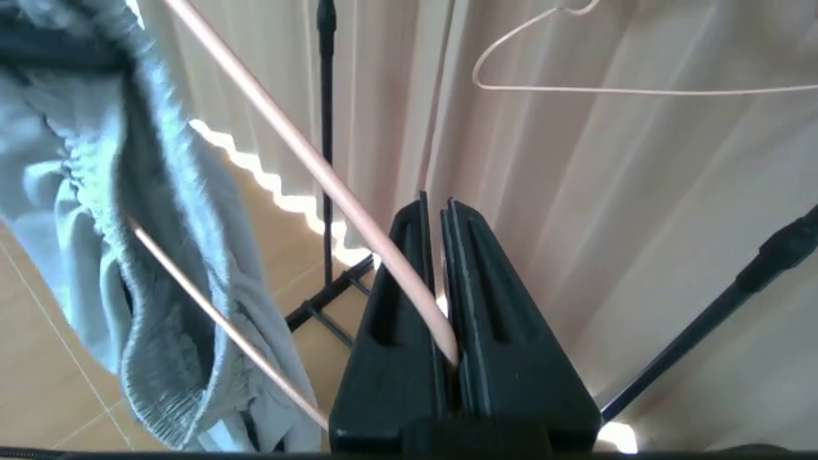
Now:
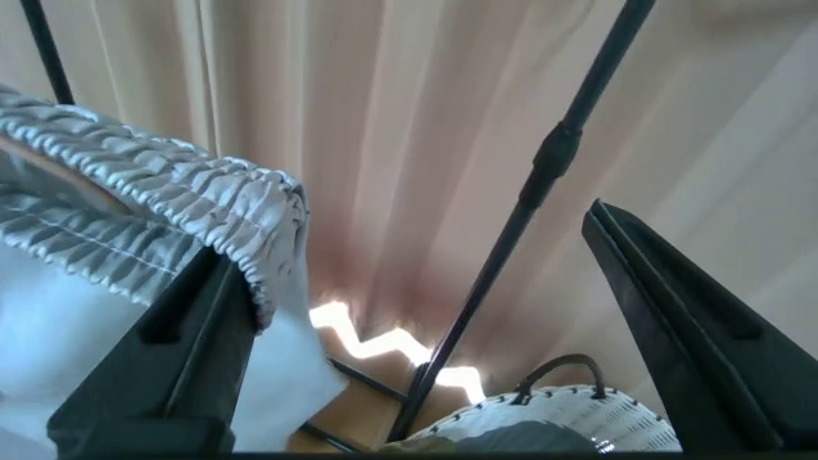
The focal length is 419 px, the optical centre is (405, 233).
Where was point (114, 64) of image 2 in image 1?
[373, 118]
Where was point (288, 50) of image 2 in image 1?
[518, 119]
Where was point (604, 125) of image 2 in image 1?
out of view
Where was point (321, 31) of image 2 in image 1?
[553, 107]
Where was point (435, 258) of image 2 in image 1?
[618, 318]
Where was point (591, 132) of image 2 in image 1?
out of view
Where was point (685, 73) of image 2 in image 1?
out of view
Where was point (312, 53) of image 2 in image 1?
[540, 123]
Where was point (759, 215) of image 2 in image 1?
out of view
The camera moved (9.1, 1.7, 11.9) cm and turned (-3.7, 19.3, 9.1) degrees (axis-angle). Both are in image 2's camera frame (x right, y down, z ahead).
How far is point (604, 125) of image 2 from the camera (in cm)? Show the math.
In image 1: out of view, so can't triangulate
Depth ≈ 58.5 cm
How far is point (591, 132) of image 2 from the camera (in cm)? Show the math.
In image 1: out of view, so can't triangulate
Depth ≈ 59.8 cm
